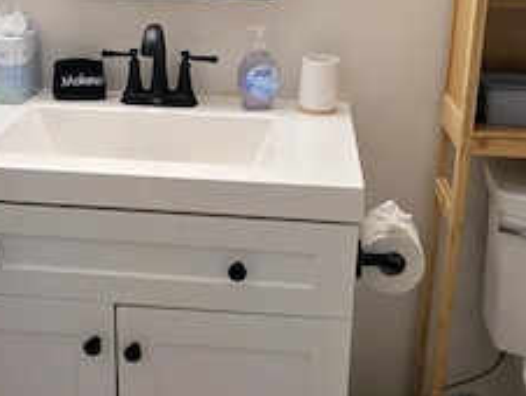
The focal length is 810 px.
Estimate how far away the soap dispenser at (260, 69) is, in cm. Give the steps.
Edge pixels: (258, 27), (257, 111)
True size ≈ 17.7 cm
Apparent size = √((258 − 257)² + (111 − 27)²) = 84 px
Depth = focal length × true size ÷ apparent size = 810 × 17.7 ÷ 84 = 170.7 cm
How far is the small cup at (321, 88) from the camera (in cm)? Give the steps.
Edge pixels: (318, 54), (318, 115)
True size ≈ 12.7 cm
Apparent size = 115 − 54 = 61 px
Depth = focal length × true size ÷ apparent size = 810 × 12.7 ÷ 61 = 168.6 cm
